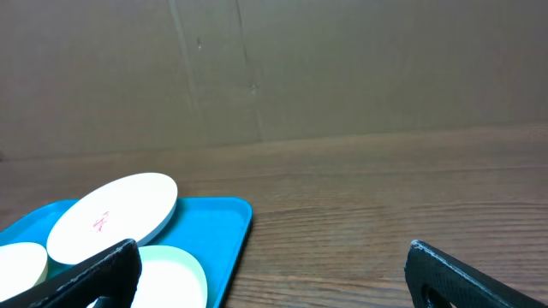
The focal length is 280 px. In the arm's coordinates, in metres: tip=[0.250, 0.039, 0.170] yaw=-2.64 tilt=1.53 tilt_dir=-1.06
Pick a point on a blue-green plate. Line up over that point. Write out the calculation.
Blue-green plate: at (171, 274)
Spot straight below the gripper: below the picture
Gap right in the picture ≈ -0.145 m
Gap up in the picture ≈ 0.151 m
Picture right, in the arm's axes = (cos(yaw), sin(yaw)) = (cos(-2.64), sin(-2.64)) = (-0.877, -0.481)
Picture up, in the arm's axes = (-sin(yaw), cos(yaw)) = (0.481, -0.877)
Move = gap right × picture right + gap up × picture up = -0.145 × (-0.877, -0.481) + 0.151 × (0.481, -0.877) = (0.200, -0.063) m
Goal = tip + move = (0.250, 0.039) + (0.200, -0.063) = (0.450, -0.024) m
Distance to move = √(0.200² + (-0.063)²) = 0.210 m
Lined up before the move (within 0.02 m)? 0.210 ≥ 0.02, so no
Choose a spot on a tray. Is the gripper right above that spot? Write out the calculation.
Tray: at (228, 224)
Spot straight below the gripper: below the picture
Gap right in the picture ≈ -0.092 m
Gap up in the picture ≈ 0.234 m
Picture right, in the arm's axes = (cos(yaw), sin(yaw)) = (cos(-2.64), sin(-2.64)) = (-0.877, -0.481)
Picture up, in the arm's axes = (-sin(yaw), cos(yaw)) = (0.481, -0.877)
Move = gap right × picture right + gap up × picture up = -0.092 × (-0.877, -0.481) + 0.234 × (0.481, -0.877) = (0.193, -0.161) m
Goal = tip + move = (0.250, 0.039) + (0.193, -0.161) = (0.443, -0.122) m
Distance to move = √(0.193² + (-0.161)²) = 0.251 m
Lined up (within 0.02 m)? 0.251 ≥ 0.02, so no
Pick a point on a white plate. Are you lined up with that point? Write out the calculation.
White plate: at (113, 216)
Spot straight below the gripper: below the picture
Gap right in the picture ≈ -0.282 m
Gap up in the picture ≈ 0.272 m
Picture right, in the arm's axes = (cos(yaw), sin(yaw)) = (cos(-2.64), sin(-2.64)) = (-0.877, -0.481)
Picture up, in the arm's axes = (-sin(yaw), cos(yaw)) = (0.481, -0.877)
Move = gap right × picture right + gap up × picture up = -0.282 × (-0.877, -0.481) + 0.272 × (0.481, -0.877) = (0.378, -0.103) m
Goal = tip + move = (0.250, 0.039) + (0.378, -0.103) = (0.628, -0.064) m
Distance to move = √(0.378² + (-0.103)²) = 0.392 m
Lined up (within 0.02 m)? 0.392 ≥ 0.02, so no
